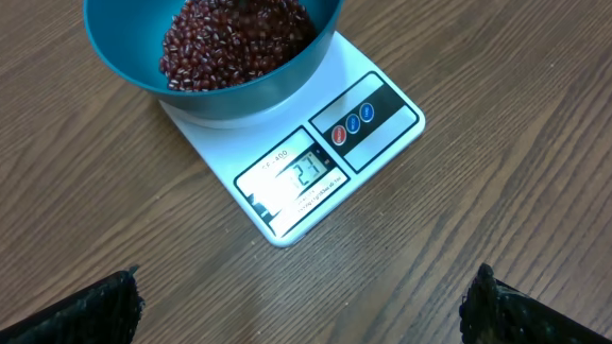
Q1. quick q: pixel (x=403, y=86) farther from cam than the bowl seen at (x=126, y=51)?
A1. yes

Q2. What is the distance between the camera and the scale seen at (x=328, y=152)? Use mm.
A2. The scale seen at (x=328, y=152) sits about 258 mm away.

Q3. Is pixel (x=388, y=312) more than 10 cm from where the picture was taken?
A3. yes

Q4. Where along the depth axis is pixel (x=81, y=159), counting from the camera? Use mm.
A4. Close to 294 mm.

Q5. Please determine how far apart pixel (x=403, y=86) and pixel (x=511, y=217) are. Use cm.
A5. roughly 13 cm

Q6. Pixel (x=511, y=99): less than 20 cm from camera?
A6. no

